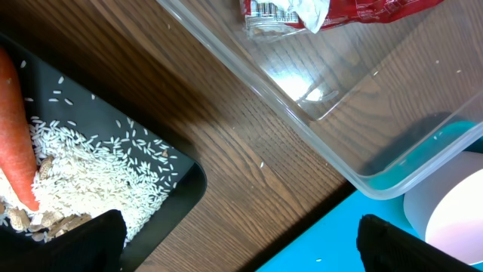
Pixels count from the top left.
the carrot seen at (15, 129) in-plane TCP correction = 16cm left, 0cm up
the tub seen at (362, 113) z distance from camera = 23cm
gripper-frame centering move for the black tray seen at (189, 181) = 5cm left, 6cm down
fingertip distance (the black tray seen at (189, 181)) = 13cm
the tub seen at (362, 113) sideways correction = 11cm right
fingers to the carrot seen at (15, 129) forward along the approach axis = 8cm
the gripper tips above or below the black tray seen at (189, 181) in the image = below
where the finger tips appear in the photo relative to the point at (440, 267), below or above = above
